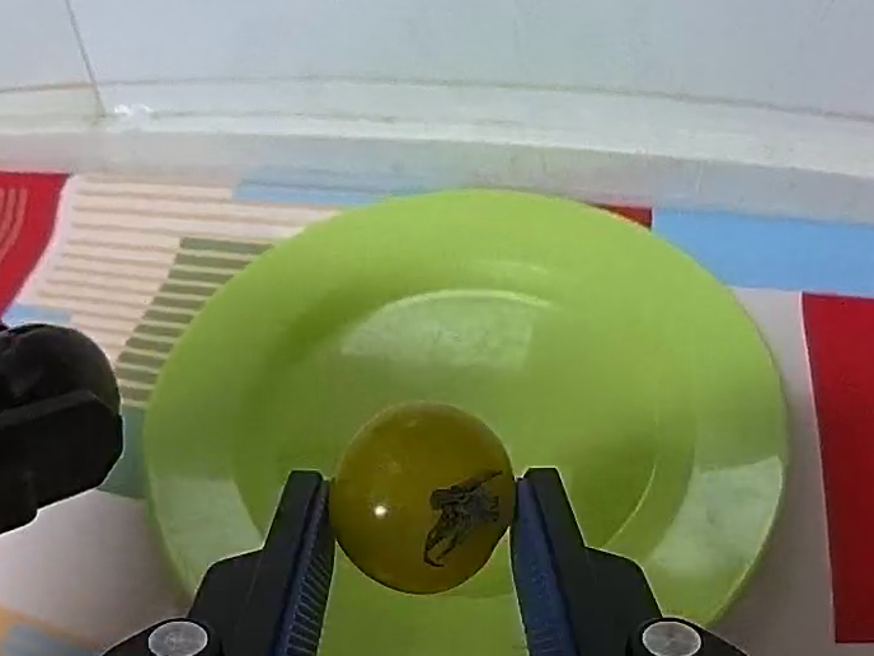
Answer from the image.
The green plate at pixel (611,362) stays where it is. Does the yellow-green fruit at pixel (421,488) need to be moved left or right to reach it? right
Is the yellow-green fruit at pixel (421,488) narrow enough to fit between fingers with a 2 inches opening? Yes.
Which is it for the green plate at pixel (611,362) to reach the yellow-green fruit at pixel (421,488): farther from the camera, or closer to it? closer
